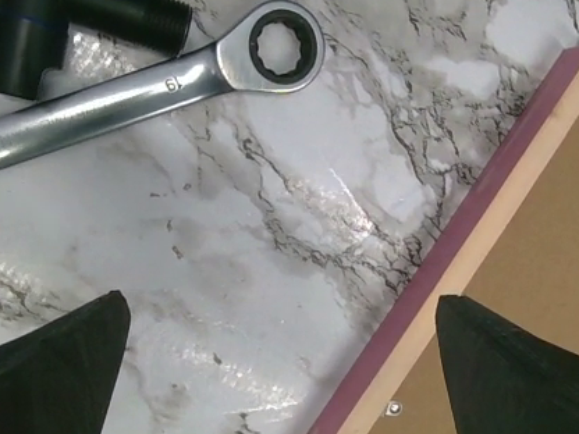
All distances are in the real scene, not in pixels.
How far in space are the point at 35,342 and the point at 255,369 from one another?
158 mm

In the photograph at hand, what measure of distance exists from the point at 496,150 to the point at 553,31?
0.214 feet

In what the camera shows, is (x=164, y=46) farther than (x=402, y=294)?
No

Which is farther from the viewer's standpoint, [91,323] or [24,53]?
[24,53]

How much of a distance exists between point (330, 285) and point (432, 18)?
0.429 ft

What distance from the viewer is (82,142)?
21.5cm

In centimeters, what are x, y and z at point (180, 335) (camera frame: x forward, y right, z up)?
(24.0, -4.8, -5.3)

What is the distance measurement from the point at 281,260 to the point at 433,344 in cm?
8.9

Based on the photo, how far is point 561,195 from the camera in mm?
277

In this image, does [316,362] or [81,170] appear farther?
[316,362]

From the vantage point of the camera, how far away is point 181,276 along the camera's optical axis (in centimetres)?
23.6

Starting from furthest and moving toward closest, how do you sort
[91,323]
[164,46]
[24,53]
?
1. [164,46]
2. [24,53]
3. [91,323]

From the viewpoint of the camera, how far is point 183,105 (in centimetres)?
21.8

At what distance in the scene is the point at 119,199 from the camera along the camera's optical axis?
22.2 cm

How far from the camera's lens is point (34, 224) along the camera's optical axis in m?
0.215

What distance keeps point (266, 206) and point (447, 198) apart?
9.2cm

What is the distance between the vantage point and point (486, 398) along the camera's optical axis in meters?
0.108

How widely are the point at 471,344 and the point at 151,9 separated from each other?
0.156 metres

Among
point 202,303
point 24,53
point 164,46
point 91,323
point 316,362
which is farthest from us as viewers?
point 316,362

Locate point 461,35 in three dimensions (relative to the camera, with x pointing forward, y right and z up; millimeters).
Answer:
(254, 80, 84)

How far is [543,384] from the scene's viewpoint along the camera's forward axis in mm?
84

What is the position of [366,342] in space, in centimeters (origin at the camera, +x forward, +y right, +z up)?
(26.9, 3.9, -6.3)

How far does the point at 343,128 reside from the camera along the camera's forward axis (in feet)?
0.804
